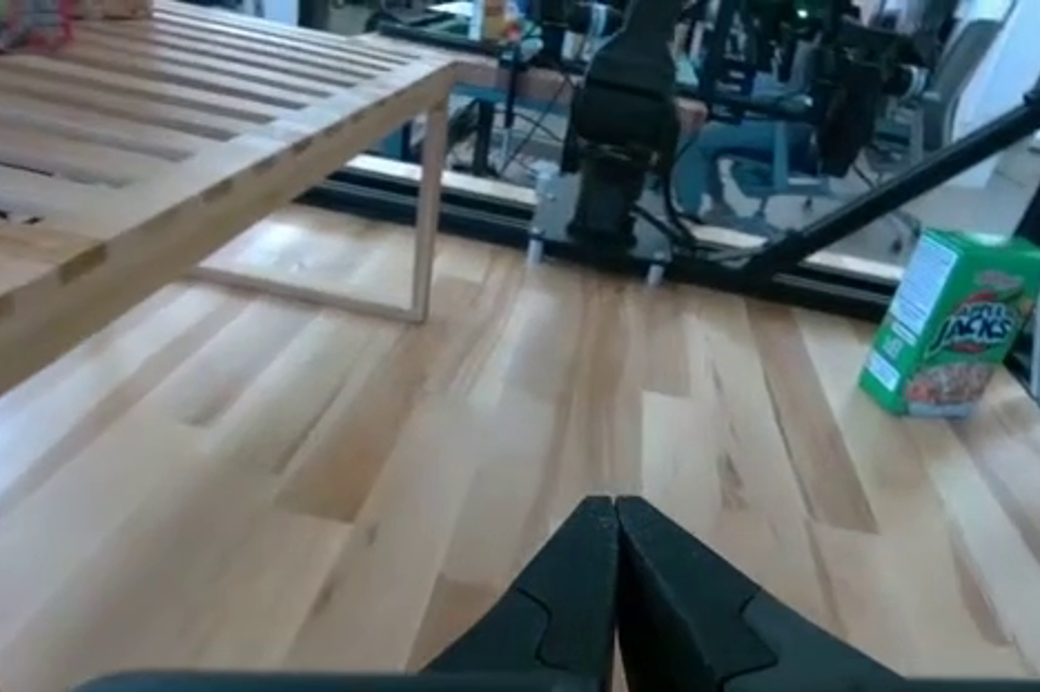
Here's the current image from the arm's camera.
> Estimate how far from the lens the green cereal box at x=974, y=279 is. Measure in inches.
~17.5 in.
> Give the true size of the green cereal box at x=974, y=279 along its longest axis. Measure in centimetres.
~12.3 cm.
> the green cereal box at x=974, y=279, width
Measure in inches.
~3.2 in.
